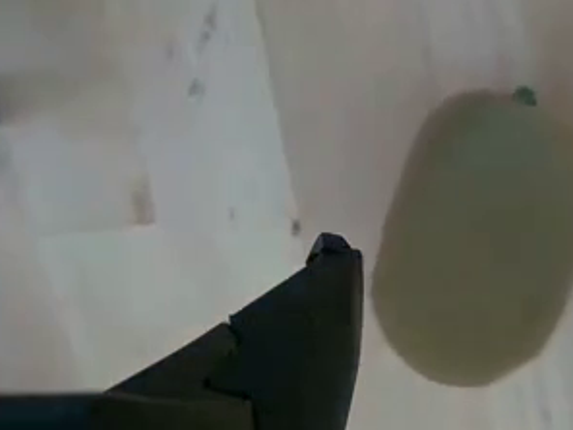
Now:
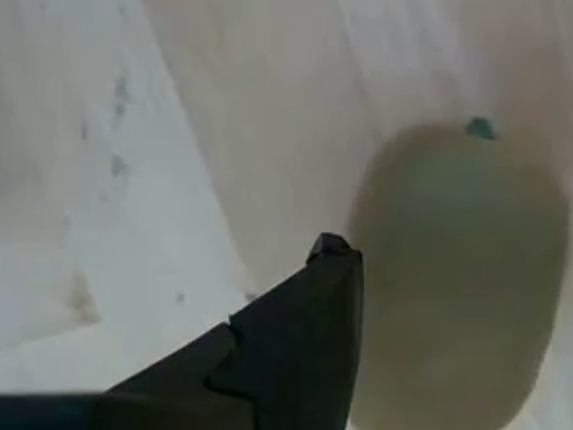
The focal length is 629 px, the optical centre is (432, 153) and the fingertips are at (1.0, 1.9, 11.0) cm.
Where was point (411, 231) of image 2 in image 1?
[457, 184]
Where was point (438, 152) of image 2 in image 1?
[488, 113]
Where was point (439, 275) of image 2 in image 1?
[476, 226]
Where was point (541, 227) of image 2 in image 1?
[569, 199]
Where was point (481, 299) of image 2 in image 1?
[508, 253]
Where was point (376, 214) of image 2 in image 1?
[425, 166]
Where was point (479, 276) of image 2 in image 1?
[509, 232]
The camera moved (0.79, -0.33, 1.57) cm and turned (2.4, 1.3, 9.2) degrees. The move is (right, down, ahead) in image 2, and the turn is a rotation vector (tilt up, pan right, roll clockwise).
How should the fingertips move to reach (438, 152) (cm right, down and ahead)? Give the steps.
Match in image 1: (488, 113)
Lens distortion: small
Without the rotation = (488, 113) rotated by (-2.4, -1.3, -9.2) degrees = (469, 132)
Shift in x = 469 − 438 = 31 px
Pixels from centre = 469 − 432 = 37 px
Depth = (focal length × move right − pixels from centre × move ahead) / shift = (629 × 0.79 − 37 × 1.57) / 31 = (496.91 − 58.09) / 31 = 438.82 / 31 = 14.2 cm
Right of the camera = (x − centre x) × depth / focal length = (438 − 432) × 14.2 / 629 = 0.1 cm
Down from the camera = (y − centre y) × depth / focal length = (152 − 153) × 14.2 / 629 = 0.0 cm
From the fingertips = (right, down, depth) − fingertips = (0.1, 0.0, 14.2) − (1.0, 1.9, 11.0) = (-0.9, -1.9, 3.2) cm
Between the fingers? no
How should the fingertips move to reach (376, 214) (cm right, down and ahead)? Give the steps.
Match in image 1: (425, 166)
Lens distortion: small
Without the rotation = (425, 166) rotated by (-2.4, -1.3, -9.2) degrees = (415, 194)
Shift in x = 415 − 376 = 39 px
Pixels from centre = 415 − 432 = -17 px
Depth = (focal length × move right − pixels from centre × move ahead) / shift = (629 × 0.79 − (-17) × 1.57) / 39 = (496.91 − (-26.69)) / 39 = 523.6 / 39 = 13.4 cm
Right of the camera = (x − centre x) × depth / focal length = (376 − 432) × 13.4 / 629 = -1.2 cm
Down from the camera = (y − centre y) × depth / focal length = (214 − 153) × 13.4 / 629 = 1.3 cm
From the fingertips = (right, down, depth) − fingertips = (-1.2, 1.3, 13.4) − (1.0, 1.9, 11.0) = (-2.2, -0.6, 2.4) cm
Between the fingers? no
